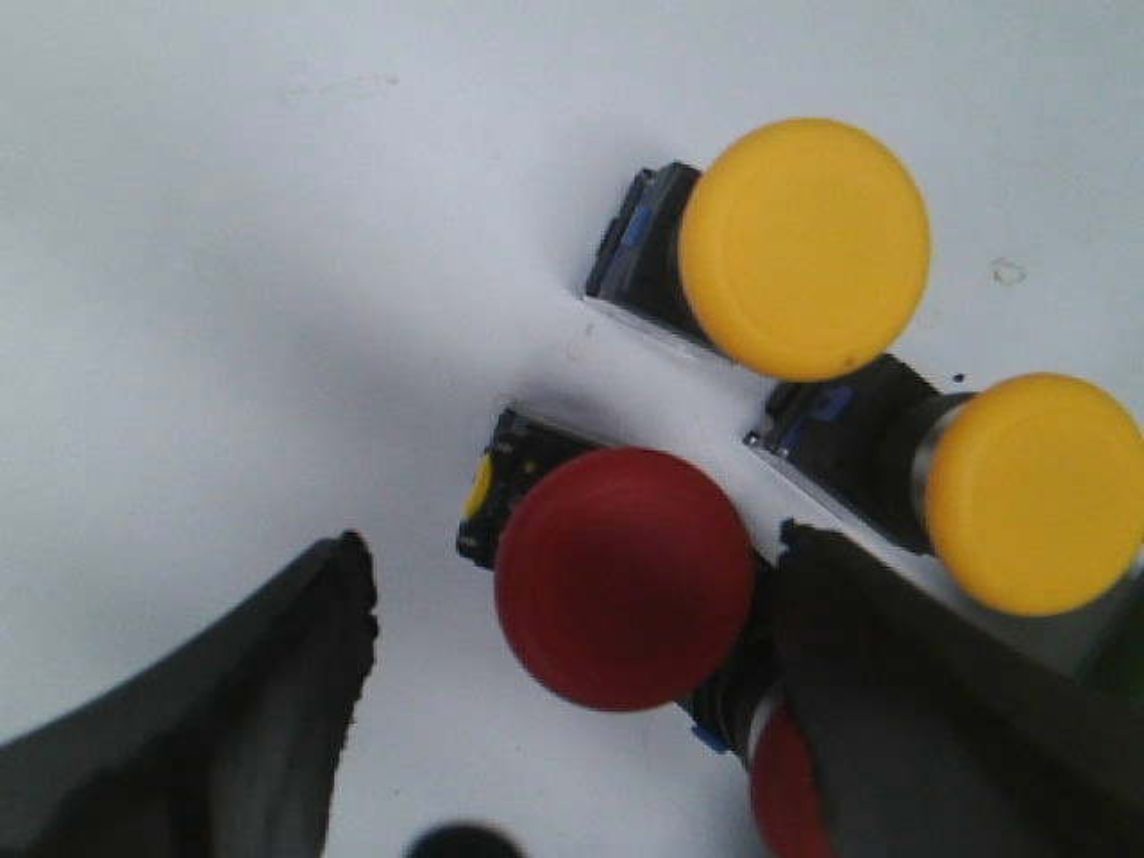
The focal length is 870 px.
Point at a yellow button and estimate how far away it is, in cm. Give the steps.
Position in the image: (805, 233)
Edge pixels: (804, 120), (804, 379)
Size in the image = 379 − 120 = 259 px
Real size ≈ 3.8 cm
Depth = focal length × real size / size in the image = 870 × 3.8 / 259 = 12.8 cm
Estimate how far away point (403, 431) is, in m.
0.195
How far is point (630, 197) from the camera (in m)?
0.185
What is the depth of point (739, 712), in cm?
16.0
